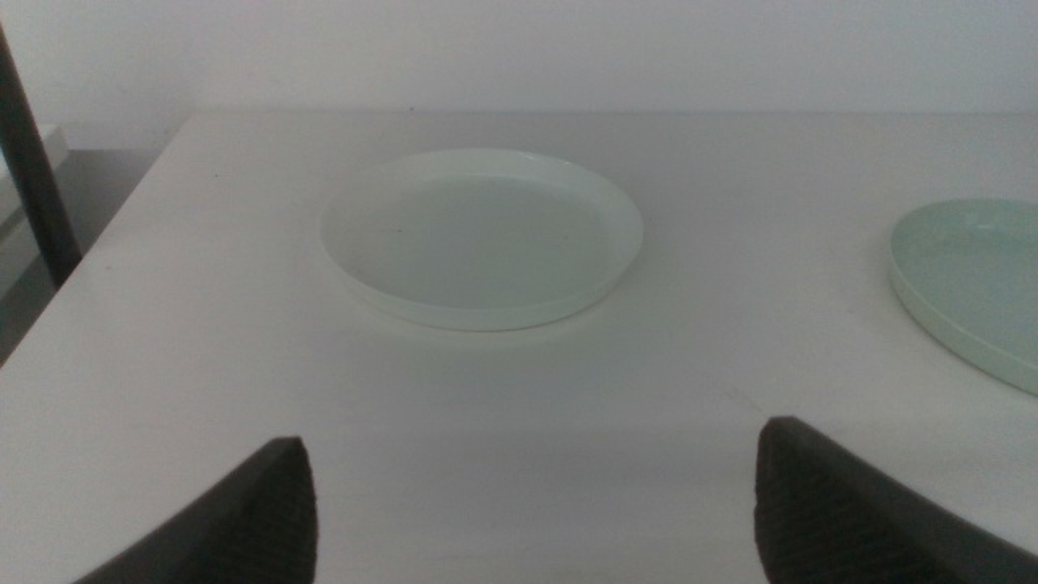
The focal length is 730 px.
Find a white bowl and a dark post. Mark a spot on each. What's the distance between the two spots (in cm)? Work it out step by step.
White bowl: at (482, 236), depth ≈ 43.9 cm
Dark post: at (33, 163), depth ≈ 37.2 cm
Gap in the image plane ≈ 22.6 cm
Depth gap = 43.9 - 37.2 = 6.7 cm
Distance = √(gap in the image plane² + depth gap²) = √(22.6² + 6.7²) = 23.6 cm
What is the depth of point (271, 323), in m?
0.37
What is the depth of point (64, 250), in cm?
39.8
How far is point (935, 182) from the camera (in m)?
0.52
